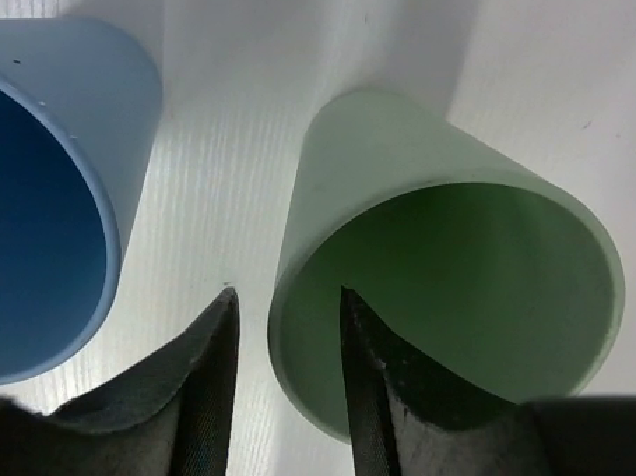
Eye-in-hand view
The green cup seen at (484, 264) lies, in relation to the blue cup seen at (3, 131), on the right side of it in the image.
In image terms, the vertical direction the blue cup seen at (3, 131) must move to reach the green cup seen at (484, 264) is down.
